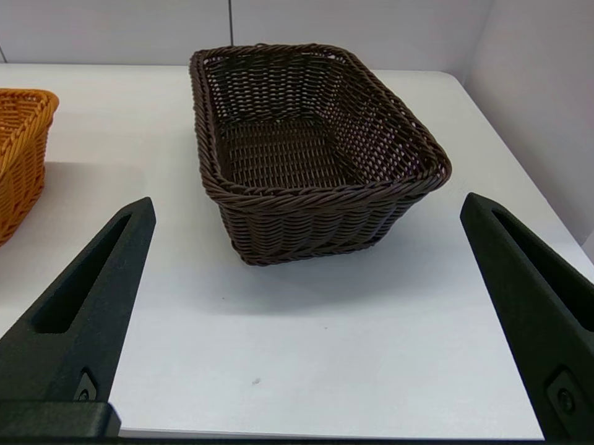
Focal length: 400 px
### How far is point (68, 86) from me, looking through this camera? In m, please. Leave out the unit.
0.654

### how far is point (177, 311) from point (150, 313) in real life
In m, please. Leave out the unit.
0.023

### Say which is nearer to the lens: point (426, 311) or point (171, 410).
point (171, 410)

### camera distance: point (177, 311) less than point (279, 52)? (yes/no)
yes

